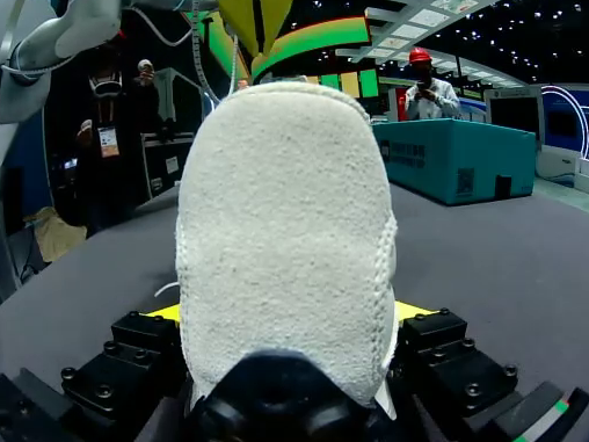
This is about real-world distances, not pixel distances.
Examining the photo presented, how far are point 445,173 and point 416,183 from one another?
0.321 feet

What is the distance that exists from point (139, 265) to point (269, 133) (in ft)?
0.84

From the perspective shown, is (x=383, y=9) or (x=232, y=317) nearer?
(x=232, y=317)

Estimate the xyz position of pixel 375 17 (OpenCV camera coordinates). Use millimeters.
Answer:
(2356, -5759, 4954)

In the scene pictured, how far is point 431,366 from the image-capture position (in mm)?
54

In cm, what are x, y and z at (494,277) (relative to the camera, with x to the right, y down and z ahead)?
(17.3, 5.1, 15.6)

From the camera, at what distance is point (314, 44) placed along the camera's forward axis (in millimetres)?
5729

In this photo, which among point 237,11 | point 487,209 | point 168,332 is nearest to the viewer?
point 168,332

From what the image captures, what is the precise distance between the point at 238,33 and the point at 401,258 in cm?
22.4

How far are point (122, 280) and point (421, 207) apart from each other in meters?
0.42

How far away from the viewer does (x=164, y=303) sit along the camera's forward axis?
0.17 metres

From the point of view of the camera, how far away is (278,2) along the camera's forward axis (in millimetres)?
94

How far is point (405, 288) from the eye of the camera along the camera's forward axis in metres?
0.17

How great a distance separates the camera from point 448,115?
5.258 feet

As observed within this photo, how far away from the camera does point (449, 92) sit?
60.98 inches

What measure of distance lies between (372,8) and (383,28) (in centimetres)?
76.3

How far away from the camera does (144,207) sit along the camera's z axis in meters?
0.50

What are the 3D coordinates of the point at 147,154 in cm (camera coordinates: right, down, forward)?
(-123.9, -55.1, 176.1)

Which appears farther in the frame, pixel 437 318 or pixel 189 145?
pixel 189 145

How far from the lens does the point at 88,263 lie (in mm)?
231

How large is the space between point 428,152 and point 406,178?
0.328 ft

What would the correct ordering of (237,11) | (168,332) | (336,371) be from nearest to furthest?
(336,371), (168,332), (237,11)

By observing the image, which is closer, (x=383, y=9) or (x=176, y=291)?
(x=176, y=291)
